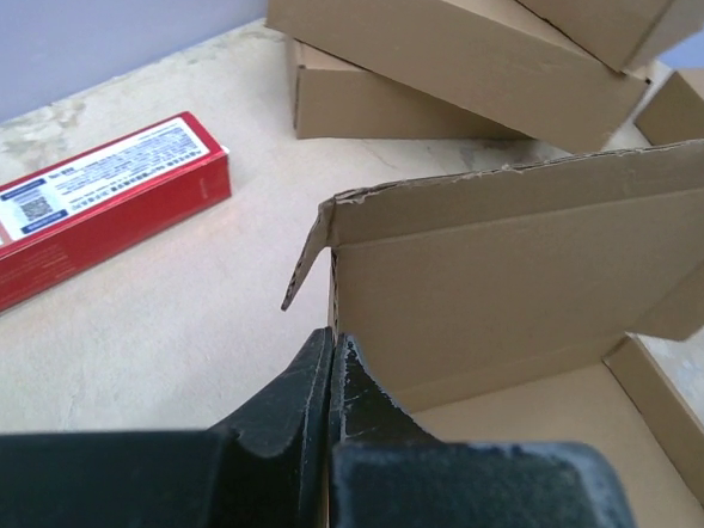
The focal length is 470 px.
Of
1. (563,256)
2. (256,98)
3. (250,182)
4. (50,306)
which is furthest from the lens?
(256,98)

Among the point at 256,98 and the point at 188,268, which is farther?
the point at 256,98

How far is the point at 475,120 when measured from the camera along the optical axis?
38.8 centimetres

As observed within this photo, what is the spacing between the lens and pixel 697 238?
0.19 meters

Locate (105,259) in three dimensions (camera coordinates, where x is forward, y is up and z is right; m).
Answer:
(0.293, 0.003, -0.154)

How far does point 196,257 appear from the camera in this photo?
306 millimetres

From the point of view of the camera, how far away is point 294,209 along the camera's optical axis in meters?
0.34

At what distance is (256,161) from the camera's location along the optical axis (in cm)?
35.6

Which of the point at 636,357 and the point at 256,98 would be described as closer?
the point at 636,357

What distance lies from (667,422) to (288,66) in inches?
14.60

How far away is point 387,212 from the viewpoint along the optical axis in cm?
13.0

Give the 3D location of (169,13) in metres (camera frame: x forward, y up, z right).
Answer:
(0.383, 0.206, -0.150)

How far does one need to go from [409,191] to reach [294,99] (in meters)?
0.26

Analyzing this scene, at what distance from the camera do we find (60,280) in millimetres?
279

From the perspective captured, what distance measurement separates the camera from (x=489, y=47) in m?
0.29

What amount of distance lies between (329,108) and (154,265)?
173 millimetres

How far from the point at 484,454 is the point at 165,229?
313 mm

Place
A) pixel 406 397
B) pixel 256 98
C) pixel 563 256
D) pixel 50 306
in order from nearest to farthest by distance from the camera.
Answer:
pixel 563 256, pixel 406 397, pixel 50 306, pixel 256 98

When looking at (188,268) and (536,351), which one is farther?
(188,268)

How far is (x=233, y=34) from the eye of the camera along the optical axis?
435 millimetres

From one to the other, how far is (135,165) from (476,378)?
236 mm

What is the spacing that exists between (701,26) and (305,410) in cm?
37.6

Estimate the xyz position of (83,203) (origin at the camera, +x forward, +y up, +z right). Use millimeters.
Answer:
(266, 34, -153)
